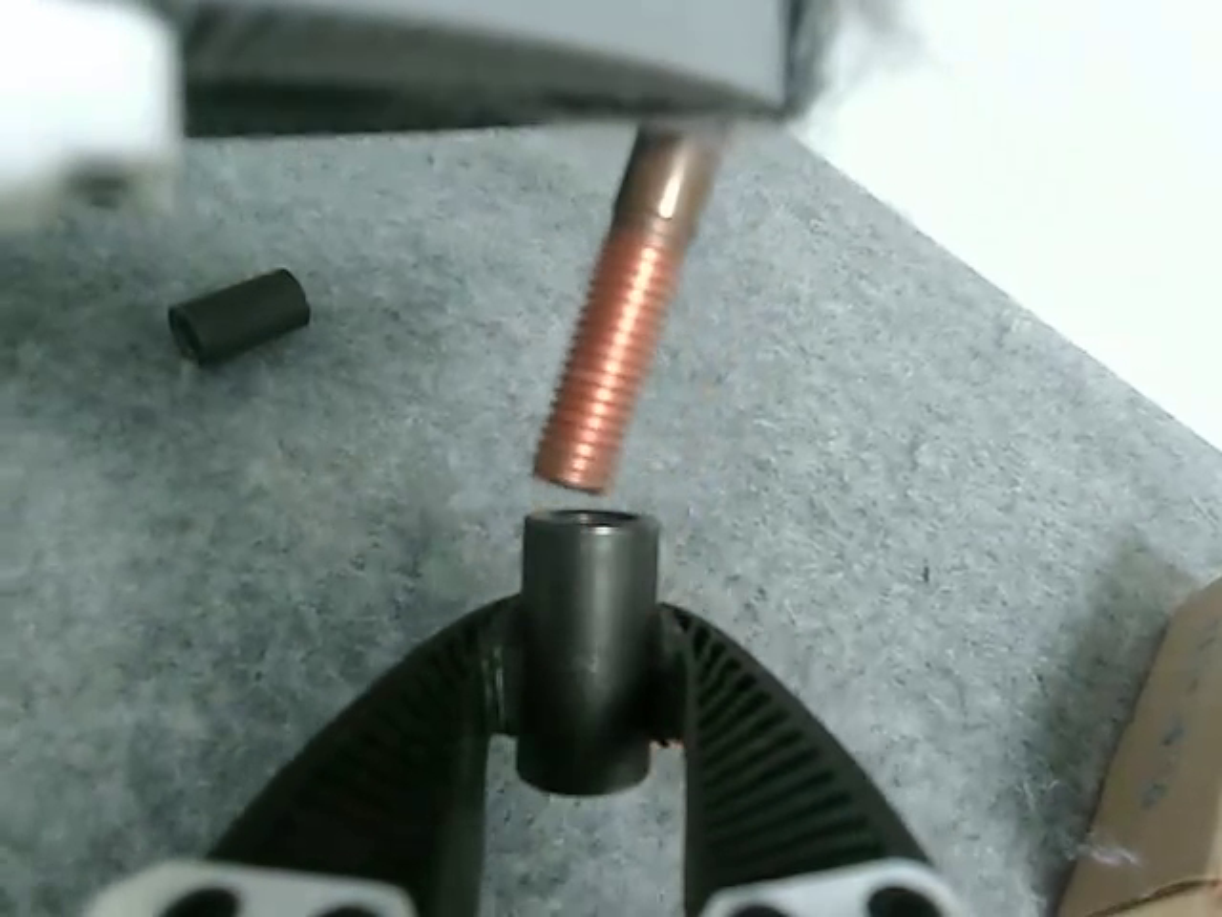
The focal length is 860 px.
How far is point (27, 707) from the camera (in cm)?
16.8
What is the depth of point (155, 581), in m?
0.193
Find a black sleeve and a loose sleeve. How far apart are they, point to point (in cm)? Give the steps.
Black sleeve: at (587, 642), depth: about 11.2 cm
Loose sleeve: at (237, 318), depth: about 23.3 cm
Gap across the image: about 11.8 cm
Depth gap = 23.3 - 11.2 = 12.1 cm
Total distance = sqrt(gap across the image^2 + depth gap^2) = sqrt(11.8^2 + 12.1^2) = 16.9 cm
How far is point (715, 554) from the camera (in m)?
0.252
